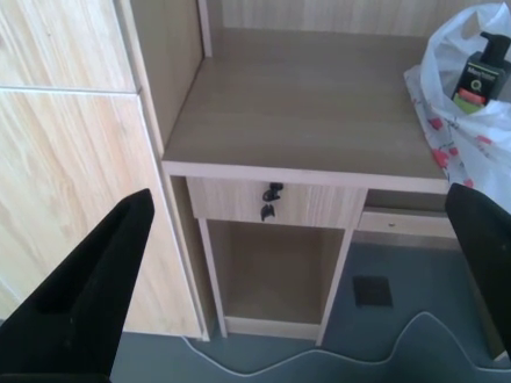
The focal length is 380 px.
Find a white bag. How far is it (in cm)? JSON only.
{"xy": [501, 146], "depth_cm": 48.3}
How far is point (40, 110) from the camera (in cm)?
50.7
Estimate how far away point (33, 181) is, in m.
0.606
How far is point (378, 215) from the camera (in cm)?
63.9
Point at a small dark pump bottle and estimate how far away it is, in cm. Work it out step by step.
Position in the image: (488, 70)
Endpoints: (465, 64), (504, 83)
Size in pixels = √((504 − 465)² + (83 − 64)²) = 43 px
Physical size ≈ 6.5 cm
Distance = focal length × physical size / size in pixels = 380 × 6.5 / 43 = 57.4 cm
